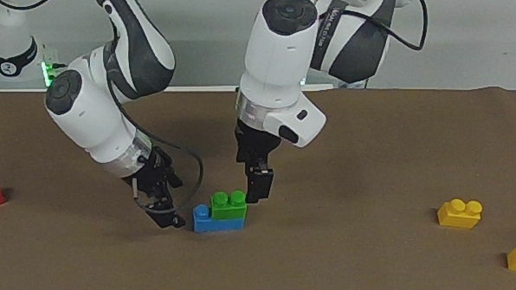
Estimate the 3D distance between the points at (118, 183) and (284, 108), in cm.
45.2
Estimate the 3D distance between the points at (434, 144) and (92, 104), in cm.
79.2
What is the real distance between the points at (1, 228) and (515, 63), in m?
2.03
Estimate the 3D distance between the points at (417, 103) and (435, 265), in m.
0.42
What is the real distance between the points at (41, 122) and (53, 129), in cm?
3.4
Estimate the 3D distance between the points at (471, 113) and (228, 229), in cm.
65.3
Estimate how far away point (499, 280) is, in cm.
97.2
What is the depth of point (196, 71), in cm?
203.3
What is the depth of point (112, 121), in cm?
78.7
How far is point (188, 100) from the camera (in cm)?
122.9
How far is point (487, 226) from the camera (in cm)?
103.5
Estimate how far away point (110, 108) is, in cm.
78.2
